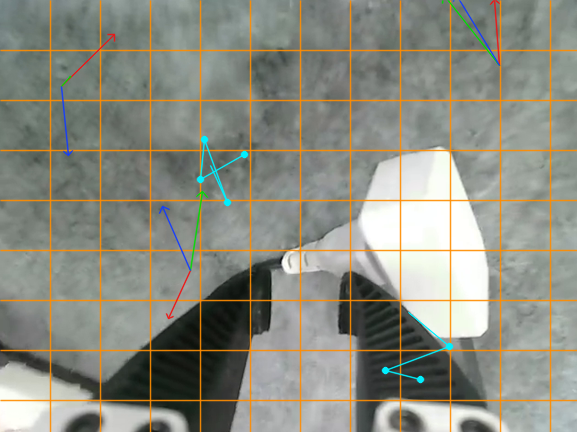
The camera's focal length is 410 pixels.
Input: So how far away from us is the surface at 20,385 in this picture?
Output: 205 millimeters, roughly.
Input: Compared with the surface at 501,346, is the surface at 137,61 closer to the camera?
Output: yes
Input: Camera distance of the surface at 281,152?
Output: Roughly 116 millimeters from the viewpoint.
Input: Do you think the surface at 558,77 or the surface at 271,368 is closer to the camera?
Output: Pretty sure it's the surface at 558,77.
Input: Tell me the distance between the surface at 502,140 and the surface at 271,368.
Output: roughly 130 millimeters
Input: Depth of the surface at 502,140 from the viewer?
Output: The surface at 502,140 sits about 105 millimeters away.
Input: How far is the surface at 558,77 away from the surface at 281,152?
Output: 69 millimeters
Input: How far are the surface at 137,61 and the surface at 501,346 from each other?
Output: ~151 millimeters
